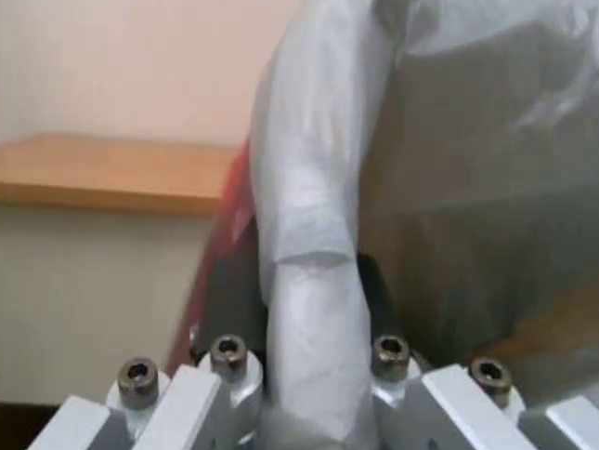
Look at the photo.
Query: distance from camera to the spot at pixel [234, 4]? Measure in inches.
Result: roughly 26.5 inches
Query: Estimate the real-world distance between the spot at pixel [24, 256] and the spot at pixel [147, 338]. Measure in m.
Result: roughly 0.119 metres
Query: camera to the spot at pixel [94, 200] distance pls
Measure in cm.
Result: roughly 35.8 centimetres
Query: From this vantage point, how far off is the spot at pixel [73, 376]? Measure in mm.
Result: roughly 395 millimetres
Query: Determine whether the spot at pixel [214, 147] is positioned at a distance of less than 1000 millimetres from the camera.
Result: yes
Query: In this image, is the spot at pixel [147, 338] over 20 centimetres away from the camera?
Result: yes
